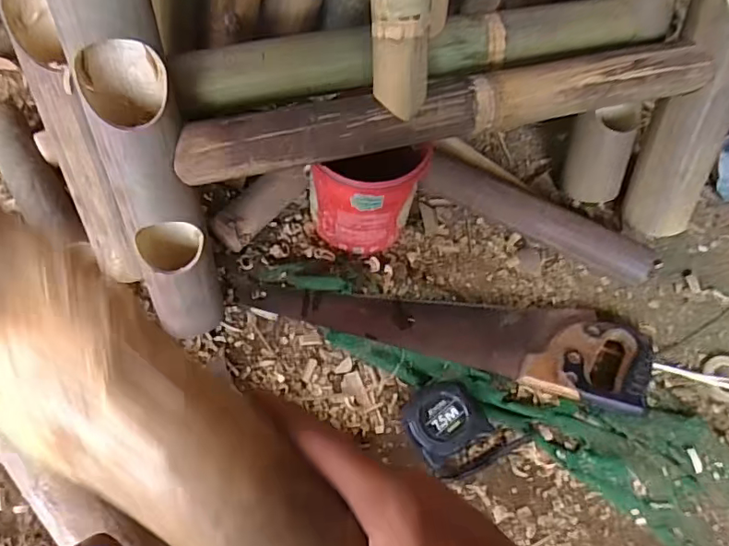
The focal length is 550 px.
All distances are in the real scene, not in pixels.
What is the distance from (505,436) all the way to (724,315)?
33.3cm

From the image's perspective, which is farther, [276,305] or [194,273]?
[276,305]

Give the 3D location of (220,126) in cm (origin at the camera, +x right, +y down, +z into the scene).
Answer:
(-13.8, -13.8, 51.3)

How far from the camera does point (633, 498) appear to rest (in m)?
0.634

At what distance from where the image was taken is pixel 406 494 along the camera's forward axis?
0.742 ft

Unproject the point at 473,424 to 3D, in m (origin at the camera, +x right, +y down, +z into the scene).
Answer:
(0.118, 0.168, 0.614)

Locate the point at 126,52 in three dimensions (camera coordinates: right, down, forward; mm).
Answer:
(-222, -204, 498)

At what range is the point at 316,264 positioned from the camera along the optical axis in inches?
27.48

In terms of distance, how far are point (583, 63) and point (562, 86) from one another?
32mm

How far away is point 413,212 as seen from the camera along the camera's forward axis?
2.547 ft

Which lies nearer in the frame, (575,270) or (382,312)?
(382,312)

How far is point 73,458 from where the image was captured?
207 millimetres

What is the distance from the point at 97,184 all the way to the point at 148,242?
0.082 metres

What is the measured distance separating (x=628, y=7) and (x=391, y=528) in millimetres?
643

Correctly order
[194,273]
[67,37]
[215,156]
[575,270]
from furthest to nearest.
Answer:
[575,270] > [194,273] > [215,156] > [67,37]

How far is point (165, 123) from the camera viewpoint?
0.487 meters

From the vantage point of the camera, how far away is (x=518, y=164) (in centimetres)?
83.0

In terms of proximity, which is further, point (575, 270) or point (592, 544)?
point (575, 270)

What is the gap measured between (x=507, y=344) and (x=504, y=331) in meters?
0.020

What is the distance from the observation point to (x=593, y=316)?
715mm

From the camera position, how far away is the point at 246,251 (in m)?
0.702

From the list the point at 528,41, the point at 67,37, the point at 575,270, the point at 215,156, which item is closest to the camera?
the point at 67,37

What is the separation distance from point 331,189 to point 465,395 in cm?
28.1
